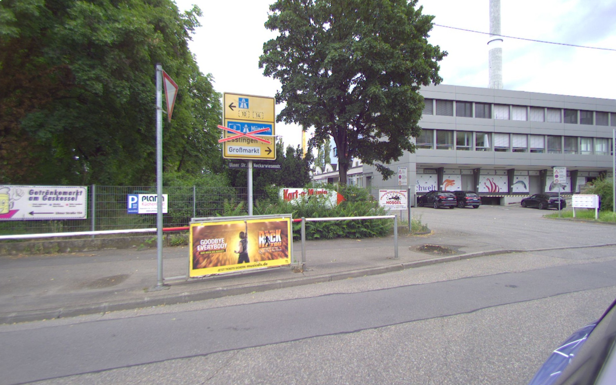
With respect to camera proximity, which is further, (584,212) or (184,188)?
(584,212)

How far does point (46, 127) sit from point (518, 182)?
4582 cm

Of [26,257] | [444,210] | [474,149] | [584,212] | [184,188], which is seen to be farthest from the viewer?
[474,149]

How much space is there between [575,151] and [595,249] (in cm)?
3850

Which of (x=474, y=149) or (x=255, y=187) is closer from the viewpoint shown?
(x=255, y=187)

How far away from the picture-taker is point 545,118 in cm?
3848

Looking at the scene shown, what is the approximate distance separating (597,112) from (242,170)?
159 feet

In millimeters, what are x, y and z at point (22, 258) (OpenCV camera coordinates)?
(-6460, 1423, 7300)

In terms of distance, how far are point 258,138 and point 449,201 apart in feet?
87.1

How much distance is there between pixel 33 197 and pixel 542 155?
148 feet

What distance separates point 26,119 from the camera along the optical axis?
8575mm

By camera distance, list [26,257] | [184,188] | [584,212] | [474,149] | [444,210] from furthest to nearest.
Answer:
1. [474,149]
2. [444,210]
3. [584,212]
4. [184,188]
5. [26,257]

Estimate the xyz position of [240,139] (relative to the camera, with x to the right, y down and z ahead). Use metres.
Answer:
(-1.87, -1.40, 9.01)

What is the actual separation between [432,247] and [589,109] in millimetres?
44897

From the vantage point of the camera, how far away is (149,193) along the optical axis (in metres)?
8.88

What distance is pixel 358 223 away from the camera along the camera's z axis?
10539 millimetres

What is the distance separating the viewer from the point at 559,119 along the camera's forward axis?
39285 mm

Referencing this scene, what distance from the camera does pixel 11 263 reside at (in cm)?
681

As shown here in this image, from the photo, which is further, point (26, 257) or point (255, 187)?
point (255, 187)

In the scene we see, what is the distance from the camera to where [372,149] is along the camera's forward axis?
13.0m

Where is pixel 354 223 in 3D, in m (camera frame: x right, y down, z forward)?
(1.48, 0.97, 10.67)

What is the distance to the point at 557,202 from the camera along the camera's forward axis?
3162cm

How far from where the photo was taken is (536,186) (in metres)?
41.7
